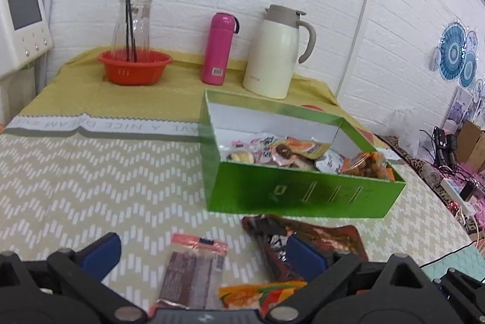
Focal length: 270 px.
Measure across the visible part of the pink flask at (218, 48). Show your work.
Real size ≈ 6.3 cm
Edge pixels: (206, 46), (230, 51)
Size in the image = √((230 − 206)² + (51 − 46)²) = 25 px
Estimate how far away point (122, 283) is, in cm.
20.3
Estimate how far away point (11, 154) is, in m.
0.305
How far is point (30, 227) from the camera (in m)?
0.221
